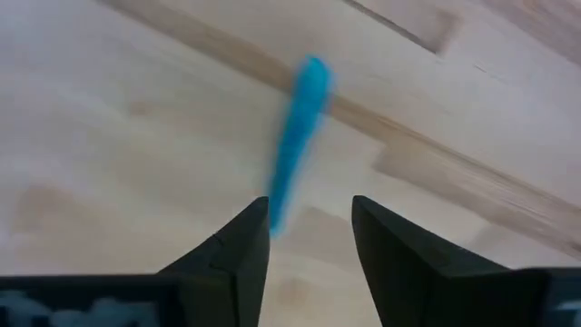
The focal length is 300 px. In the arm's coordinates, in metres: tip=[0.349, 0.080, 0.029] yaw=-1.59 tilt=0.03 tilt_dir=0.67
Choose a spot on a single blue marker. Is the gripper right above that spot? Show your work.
Single blue marker: at (295, 136)
Where the gripper would land: (312, 172)
Gap right in the picture ≈ -0.008 m
Gap up in the picture ≈ 0.018 m
Picture right, in the arm's axes = (cos(yaw), sin(yaw)) = (cos(-1.59), sin(-1.59)) = (-0.019, -1.000)
Picture up, in the arm's axes = (-sin(yaw), cos(yaw)) = (1.000, -0.019)
Move = gap right × picture right + gap up × picture up = -0.008 × (-0.019, -1.000) + 0.018 × (1.000, -0.019) = (0.018, 0.008) m
Goal = tip + move = (0.349, 0.080) + (0.018, 0.008) = (0.367, 0.088) m
Length of the move = √(0.018² + 0.008²) = 0.01970 m
Lined up (within 0.02 m)? 0.01970 < 0.02, so yes
